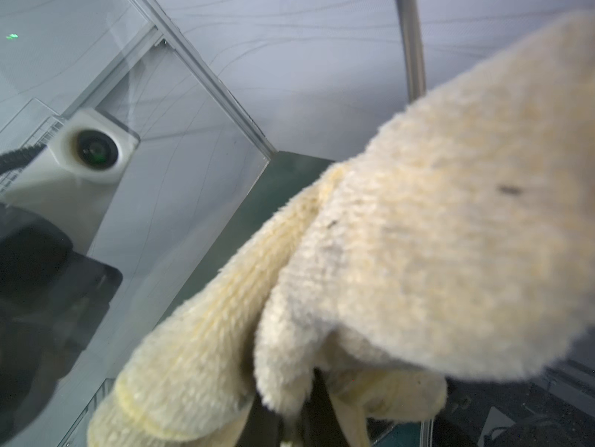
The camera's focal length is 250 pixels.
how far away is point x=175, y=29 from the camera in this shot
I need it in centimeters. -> 53.4 cm from the camera.
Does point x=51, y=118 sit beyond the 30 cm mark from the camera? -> Yes
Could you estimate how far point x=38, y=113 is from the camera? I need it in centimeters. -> The camera is 43.9 cm from point x=38, y=113.
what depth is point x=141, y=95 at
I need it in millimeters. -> About 547 mm from the camera.
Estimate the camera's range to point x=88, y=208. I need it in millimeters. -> About 130 mm.
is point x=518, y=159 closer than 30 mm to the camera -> No
